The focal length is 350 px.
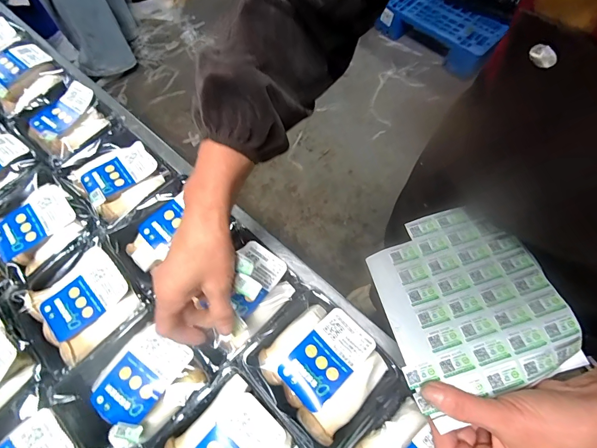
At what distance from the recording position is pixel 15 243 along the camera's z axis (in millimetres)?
432

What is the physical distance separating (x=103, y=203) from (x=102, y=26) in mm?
1494

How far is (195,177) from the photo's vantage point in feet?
0.993

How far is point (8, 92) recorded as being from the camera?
1.824 ft

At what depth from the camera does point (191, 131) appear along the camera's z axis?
1507 mm

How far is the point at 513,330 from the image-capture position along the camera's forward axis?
27.1cm

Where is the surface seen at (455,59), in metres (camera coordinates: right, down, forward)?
(0.679, -0.710, 1.513)

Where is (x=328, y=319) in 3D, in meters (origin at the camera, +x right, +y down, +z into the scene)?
(0.034, 0.107, 0.383)

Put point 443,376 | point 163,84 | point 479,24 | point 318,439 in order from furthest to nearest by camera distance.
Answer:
point 163,84 > point 479,24 > point 318,439 > point 443,376

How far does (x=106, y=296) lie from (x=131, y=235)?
0.264 ft

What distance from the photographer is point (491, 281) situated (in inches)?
11.59

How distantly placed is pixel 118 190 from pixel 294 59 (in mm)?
319

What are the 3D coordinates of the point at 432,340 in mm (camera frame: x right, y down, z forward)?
(110, 96, 281)

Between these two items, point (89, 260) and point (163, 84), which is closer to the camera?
point (89, 260)

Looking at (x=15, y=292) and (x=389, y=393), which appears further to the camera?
(x=15, y=292)

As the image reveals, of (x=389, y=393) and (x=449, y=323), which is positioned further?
(x=389, y=393)

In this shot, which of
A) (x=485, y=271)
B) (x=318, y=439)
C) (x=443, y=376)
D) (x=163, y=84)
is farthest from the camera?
(x=163, y=84)

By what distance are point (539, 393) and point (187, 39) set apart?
1.997 meters

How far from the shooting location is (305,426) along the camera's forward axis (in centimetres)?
35.5

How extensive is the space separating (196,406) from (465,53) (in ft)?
5.476

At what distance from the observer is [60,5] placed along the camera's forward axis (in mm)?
1391

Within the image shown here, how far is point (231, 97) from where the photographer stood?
11.39 inches

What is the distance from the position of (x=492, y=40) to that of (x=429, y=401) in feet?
5.445
